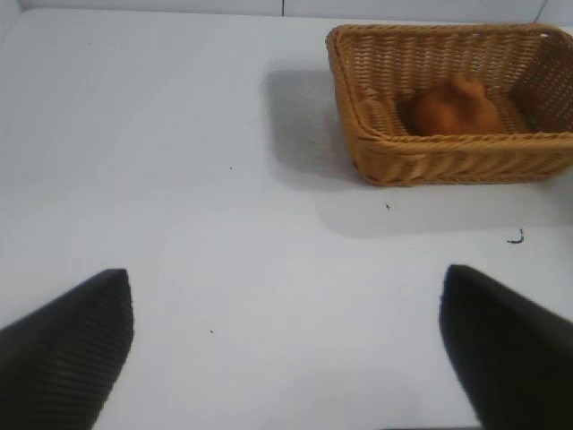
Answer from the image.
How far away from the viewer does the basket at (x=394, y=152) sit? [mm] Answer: around 405 mm
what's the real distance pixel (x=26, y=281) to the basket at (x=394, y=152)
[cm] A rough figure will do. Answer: around 33 cm
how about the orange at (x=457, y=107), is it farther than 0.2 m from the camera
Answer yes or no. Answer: yes
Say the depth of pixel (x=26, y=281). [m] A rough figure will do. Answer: around 0.39 m
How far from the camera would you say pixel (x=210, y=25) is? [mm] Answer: around 655 mm
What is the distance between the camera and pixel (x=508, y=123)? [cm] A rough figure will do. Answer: around 55 cm
